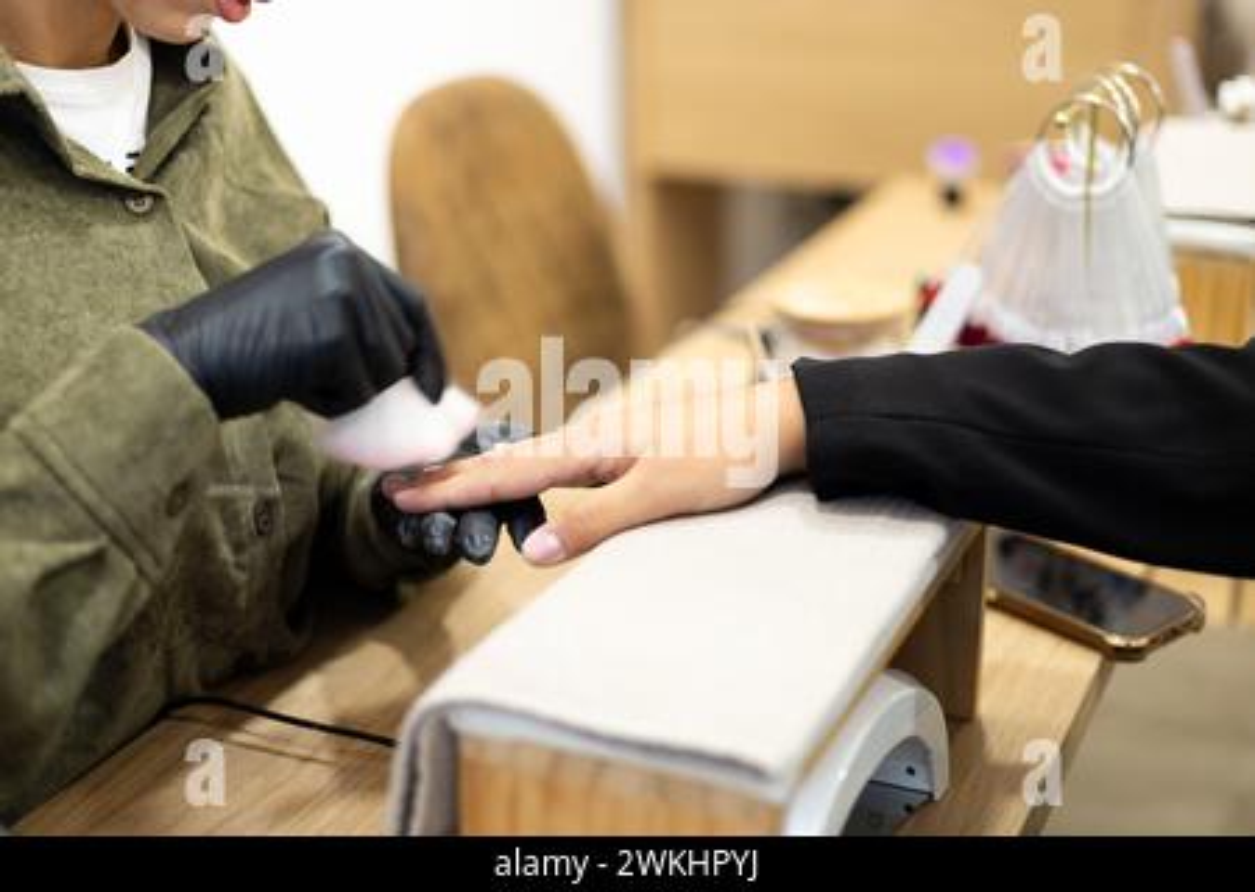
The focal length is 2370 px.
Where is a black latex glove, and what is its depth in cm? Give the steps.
Location: (305, 333)
Edges: (143, 330), (433, 327)
Apparent size = √((433 − 143)² + (330 − 327)²) = 290 px
Actual size ≈ 13.5 cm
Distance = focal length × actual size / apparent size = 2370 × 13.5 / 290 = 110.3 cm
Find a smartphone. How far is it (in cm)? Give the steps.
Location: (1089, 600)
Edges: (991, 564), (1197, 631)
Apparent size = √((1197 − 991)² + (631 − 564)²) = 217 px
Actual size ≈ 12.3 cm
Distance = focal length × actual size / apparent size = 2370 × 12.3 / 217 = 134.3 cm
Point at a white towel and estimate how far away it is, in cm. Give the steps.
Location: (693, 650)
Edges: (397, 762), (960, 539)
Apparent size = √((960 − 397)² + (762 − 539)²) = 606 px
Actual size ≈ 25.8 cm
Distance = focal length × actual size / apparent size = 2370 × 25.8 / 606 = 100.9 cm
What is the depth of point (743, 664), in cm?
99.3
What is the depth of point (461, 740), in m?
0.99
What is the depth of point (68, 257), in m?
1.20
